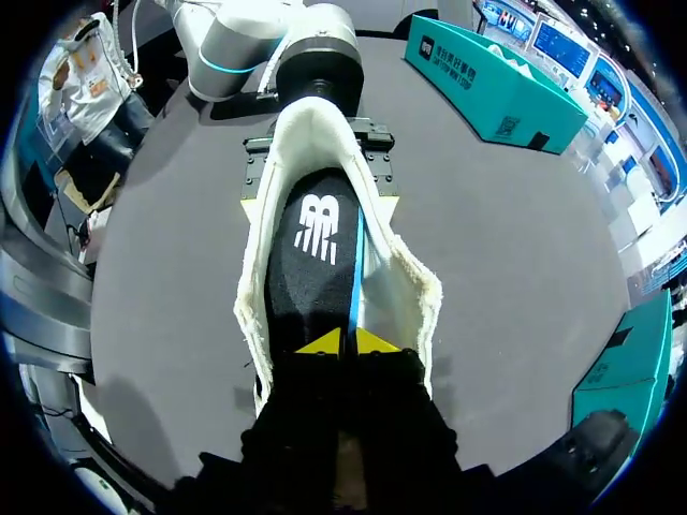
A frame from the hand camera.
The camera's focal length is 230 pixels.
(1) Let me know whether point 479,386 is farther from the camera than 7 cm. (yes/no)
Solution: yes
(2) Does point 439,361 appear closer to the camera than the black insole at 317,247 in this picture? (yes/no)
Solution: no
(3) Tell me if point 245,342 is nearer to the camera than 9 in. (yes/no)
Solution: yes
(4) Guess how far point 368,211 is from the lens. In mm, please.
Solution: Depth: 121 mm.
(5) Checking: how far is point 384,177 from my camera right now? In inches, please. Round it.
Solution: It's about 7 in away.
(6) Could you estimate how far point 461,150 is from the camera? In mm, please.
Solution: 274 mm from the camera.
